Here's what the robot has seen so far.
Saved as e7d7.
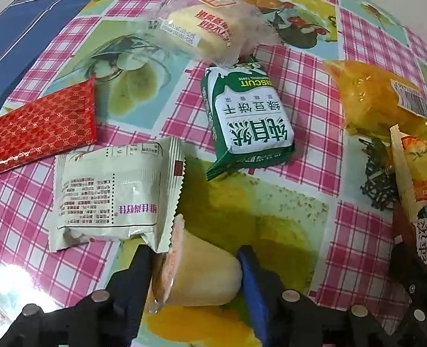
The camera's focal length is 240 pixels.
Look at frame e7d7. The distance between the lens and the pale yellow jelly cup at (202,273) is 9 cm.
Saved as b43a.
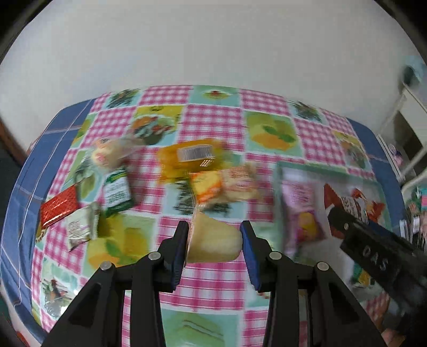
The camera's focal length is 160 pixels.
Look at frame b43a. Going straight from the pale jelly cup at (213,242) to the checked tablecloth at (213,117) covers 28 cm.
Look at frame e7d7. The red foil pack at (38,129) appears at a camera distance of 14 cm.
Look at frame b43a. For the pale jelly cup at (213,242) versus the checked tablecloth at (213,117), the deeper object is the checked tablecloth.
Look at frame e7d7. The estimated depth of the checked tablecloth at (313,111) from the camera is 16 cm.
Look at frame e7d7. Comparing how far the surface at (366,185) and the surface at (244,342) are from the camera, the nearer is the surface at (244,342).
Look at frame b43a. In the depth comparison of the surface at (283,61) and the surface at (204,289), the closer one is the surface at (204,289).
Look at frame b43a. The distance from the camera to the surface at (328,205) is 14 cm.
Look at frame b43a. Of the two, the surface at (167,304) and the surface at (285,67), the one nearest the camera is the surface at (167,304).
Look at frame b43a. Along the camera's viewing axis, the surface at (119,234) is 20 cm out.
